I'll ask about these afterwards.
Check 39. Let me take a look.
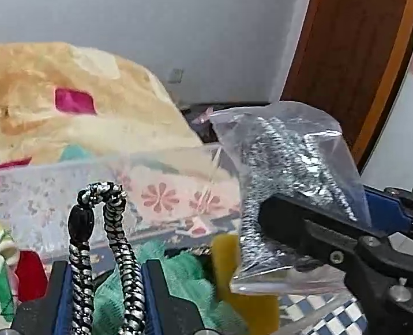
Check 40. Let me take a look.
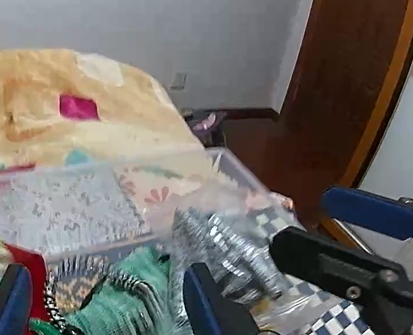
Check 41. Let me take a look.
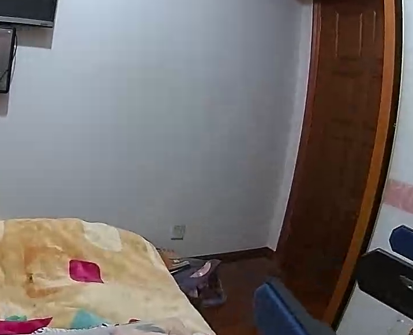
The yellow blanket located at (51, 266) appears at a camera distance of 779 mm.
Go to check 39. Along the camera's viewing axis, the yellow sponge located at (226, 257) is 200 mm out.
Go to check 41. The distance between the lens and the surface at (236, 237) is 2440 mm.
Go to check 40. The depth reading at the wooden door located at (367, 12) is 1796 mm.
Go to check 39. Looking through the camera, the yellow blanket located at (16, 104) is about 590 mm away.
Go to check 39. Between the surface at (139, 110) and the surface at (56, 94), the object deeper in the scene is the surface at (139, 110).
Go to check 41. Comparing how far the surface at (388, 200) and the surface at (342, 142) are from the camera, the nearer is the surface at (388, 200).
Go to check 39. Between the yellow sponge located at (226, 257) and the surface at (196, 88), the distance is 1930 mm.
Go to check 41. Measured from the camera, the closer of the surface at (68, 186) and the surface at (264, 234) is the surface at (68, 186).
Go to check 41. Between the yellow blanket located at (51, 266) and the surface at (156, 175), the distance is 1172 mm.
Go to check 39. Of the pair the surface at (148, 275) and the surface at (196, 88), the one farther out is the surface at (196, 88).
